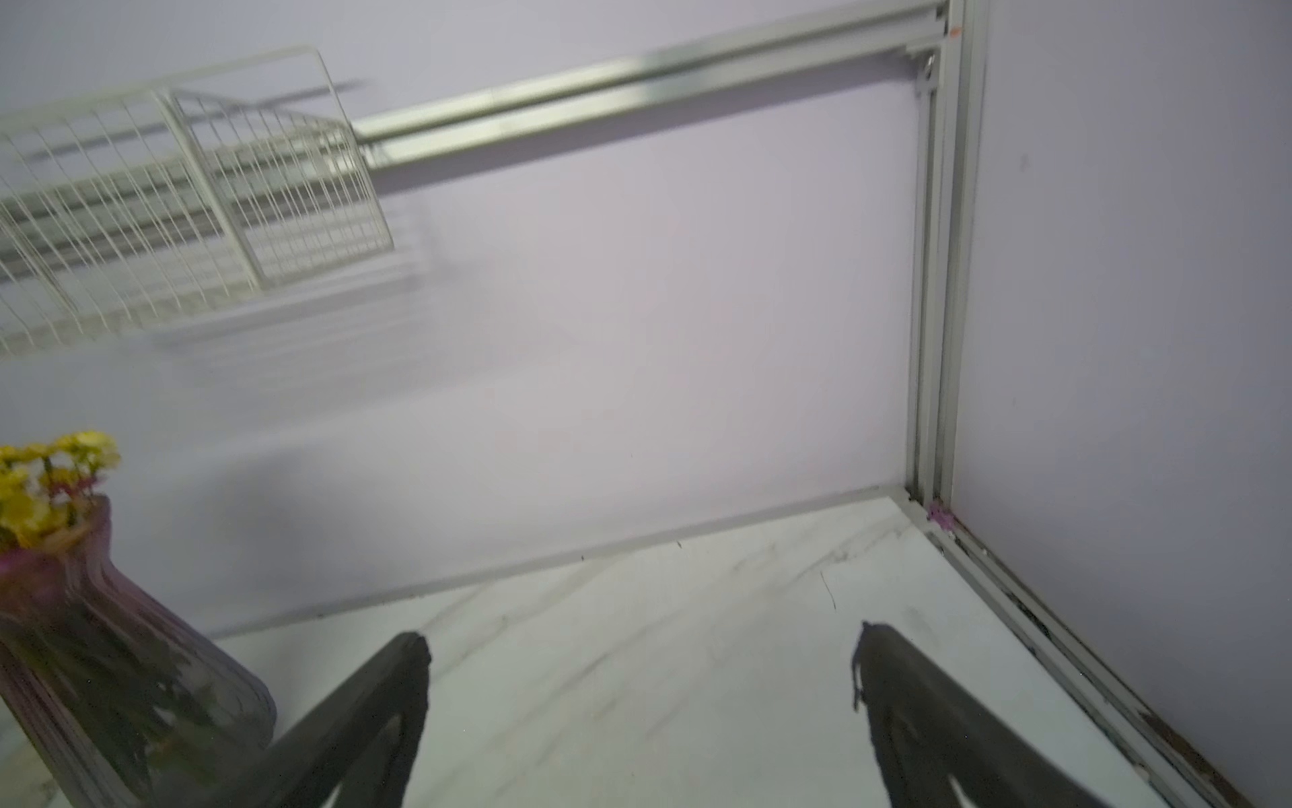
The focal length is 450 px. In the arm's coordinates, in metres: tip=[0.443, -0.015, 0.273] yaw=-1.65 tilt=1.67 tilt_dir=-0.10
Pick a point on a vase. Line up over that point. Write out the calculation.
Vase: at (105, 664)
Going straight down, the gripper lands: below the picture
Error right in the picture ≈ -0.364 m
Error up in the picture ≈ 0.135 m
Picture right, in the arm's axes = (cos(yaw), sin(yaw)) = (cos(-1.65), sin(-1.65)) = (-0.079, -0.997)
Picture up, in the arm's axes = (-sin(yaw), cos(yaw)) = (0.997, -0.079)
Move = error right × picture right + error up × picture up = -0.364 × (-0.079, -0.997) + 0.135 × (0.997, -0.079) = (0.163, 0.352) m
Target = tip + move = (0.443, -0.015) + (0.163, 0.352) = (0.606, 0.337) m
Length of the move = √(0.163² + 0.352²) = 0.388 m
Already lined up (within 0.02 m)? 0.388 ≥ 0.02, so no
